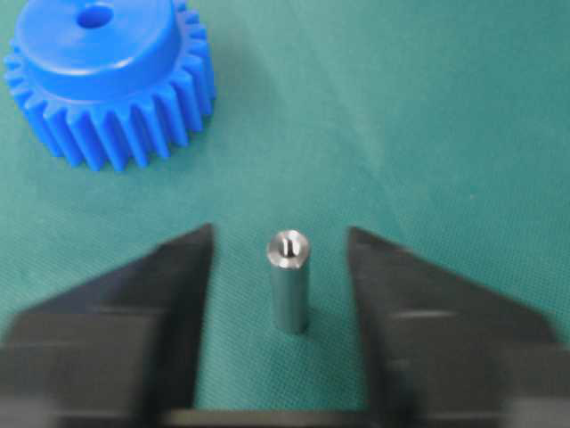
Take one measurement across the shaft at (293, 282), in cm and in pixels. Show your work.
Real size ≈ 1.0 cm
Endpoints: (271, 282), (308, 282)
Size in pixels = 308 − 271 = 37 px
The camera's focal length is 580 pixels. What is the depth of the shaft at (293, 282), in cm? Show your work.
Distance = focal length × real size / size in pixels = 580 × 1.0 / 37 = 15.7 cm
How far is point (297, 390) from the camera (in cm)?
18.1
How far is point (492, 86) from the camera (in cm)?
24.6
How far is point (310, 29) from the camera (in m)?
0.269
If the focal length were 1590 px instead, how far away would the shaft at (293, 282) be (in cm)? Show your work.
Distance = focal length × real size / size in pixels = 1590 × 1.0 / 37 = 43.0 cm
